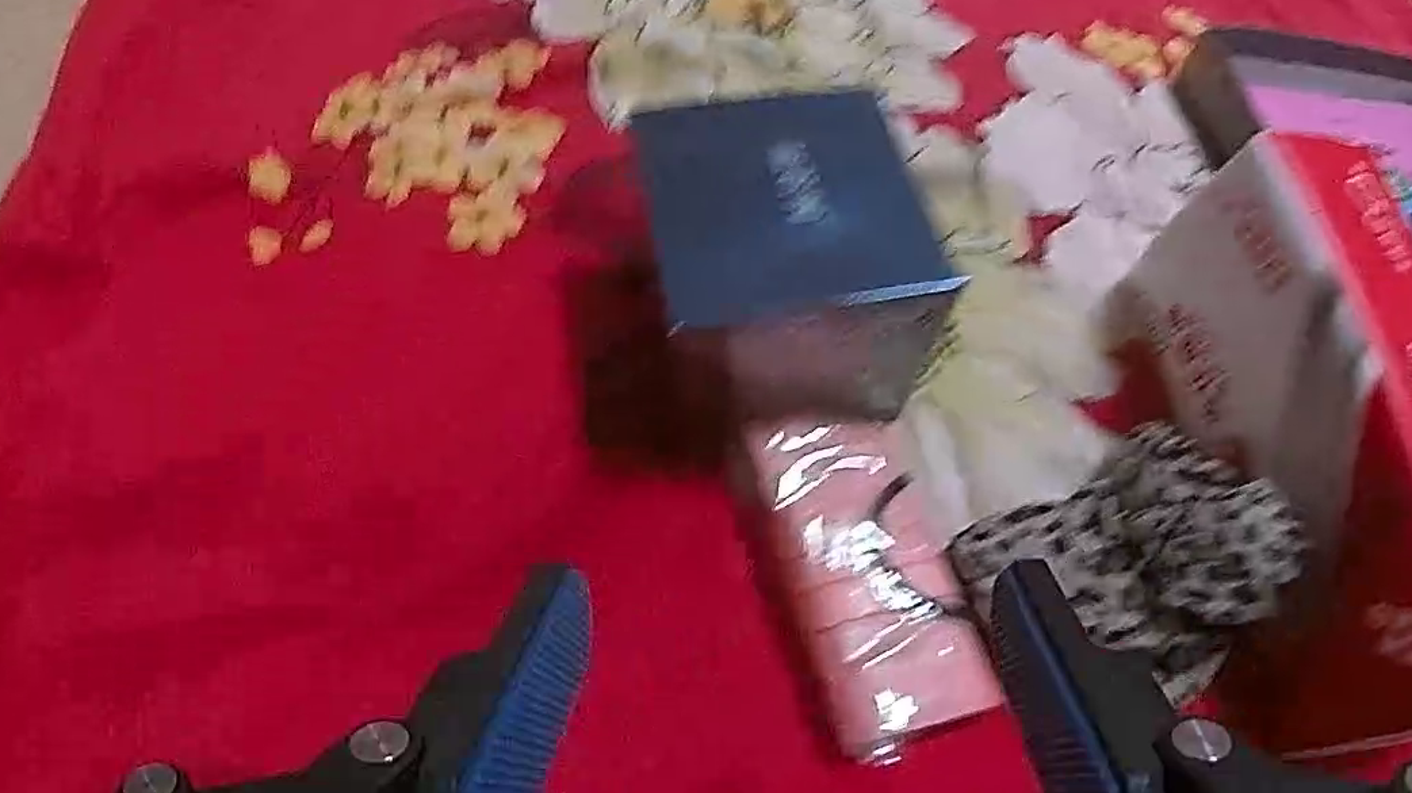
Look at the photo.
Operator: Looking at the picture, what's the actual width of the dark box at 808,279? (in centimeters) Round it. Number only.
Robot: 7
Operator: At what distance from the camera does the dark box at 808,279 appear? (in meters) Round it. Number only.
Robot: 0.20
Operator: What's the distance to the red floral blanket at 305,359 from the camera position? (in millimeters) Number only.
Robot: 220
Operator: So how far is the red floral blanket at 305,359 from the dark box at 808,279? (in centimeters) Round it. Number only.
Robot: 15
